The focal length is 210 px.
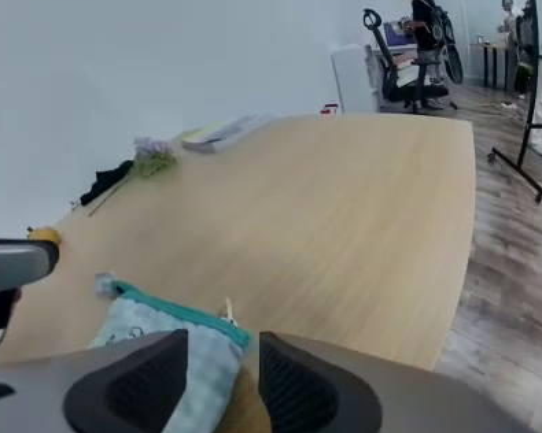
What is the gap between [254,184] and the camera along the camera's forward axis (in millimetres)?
293

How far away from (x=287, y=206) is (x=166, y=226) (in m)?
0.172

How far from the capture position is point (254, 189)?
0.282 m

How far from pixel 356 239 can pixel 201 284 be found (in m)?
0.142

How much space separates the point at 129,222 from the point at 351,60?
2094 millimetres

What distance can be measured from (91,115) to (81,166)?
0.680 feet

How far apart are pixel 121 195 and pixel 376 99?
89.29 inches

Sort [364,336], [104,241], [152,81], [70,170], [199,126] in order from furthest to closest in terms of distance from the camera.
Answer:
[199,126]
[152,81]
[70,170]
[104,241]
[364,336]

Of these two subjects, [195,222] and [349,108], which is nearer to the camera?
[195,222]

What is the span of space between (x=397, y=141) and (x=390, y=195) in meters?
0.136

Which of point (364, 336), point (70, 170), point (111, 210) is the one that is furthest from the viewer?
point (70, 170)

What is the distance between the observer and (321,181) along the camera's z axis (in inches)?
10.01

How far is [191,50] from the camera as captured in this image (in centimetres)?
80.5

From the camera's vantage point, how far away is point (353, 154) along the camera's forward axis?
0.288m

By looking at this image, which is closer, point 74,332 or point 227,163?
point 74,332

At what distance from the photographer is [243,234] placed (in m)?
0.214

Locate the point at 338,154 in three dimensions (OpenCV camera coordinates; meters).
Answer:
(0.098, -0.090, 0.299)

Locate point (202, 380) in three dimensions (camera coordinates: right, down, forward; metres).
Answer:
(-0.035, 0.093, 0.092)

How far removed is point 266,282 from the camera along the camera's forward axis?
0.162 metres

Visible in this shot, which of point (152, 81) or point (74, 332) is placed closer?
point (74, 332)

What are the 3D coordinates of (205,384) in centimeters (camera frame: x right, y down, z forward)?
(-3.3, 9.4, 9.0)

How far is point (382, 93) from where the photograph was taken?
188.5 centimetres

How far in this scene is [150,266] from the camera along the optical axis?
21.1 centimetres
